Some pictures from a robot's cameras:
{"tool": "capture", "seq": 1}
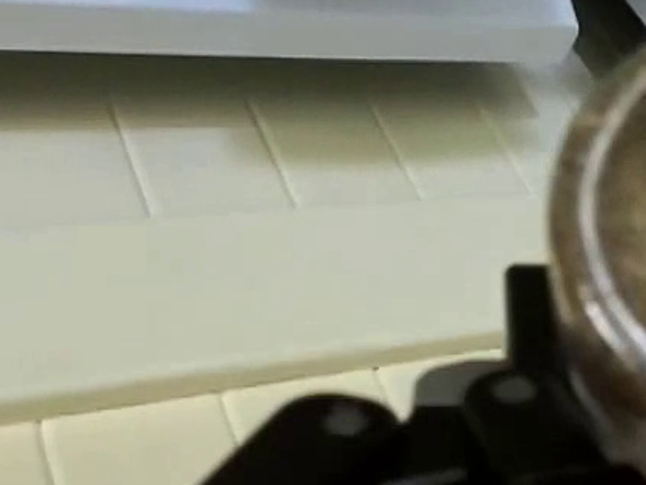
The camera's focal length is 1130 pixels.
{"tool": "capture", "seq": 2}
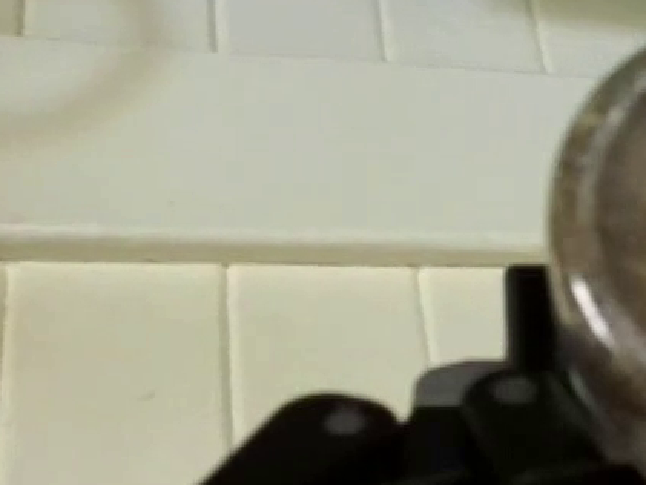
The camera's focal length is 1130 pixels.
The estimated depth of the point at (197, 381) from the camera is 17.6 inches.
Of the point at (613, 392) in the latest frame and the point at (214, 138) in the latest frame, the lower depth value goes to the point at (613, 392) in the latest frame.
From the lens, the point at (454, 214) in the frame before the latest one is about 26.4 inches away.
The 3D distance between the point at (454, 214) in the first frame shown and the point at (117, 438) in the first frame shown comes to 9.9 inches.
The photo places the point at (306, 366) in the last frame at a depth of 18.1 inches.
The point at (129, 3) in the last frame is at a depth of 21.4 inches.
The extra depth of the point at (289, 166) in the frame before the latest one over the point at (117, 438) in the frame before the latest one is 6.4 inches.
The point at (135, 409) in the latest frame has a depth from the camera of 17.3 inches.
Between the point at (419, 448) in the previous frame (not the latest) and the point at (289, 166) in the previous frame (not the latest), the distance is 21.8 inches.
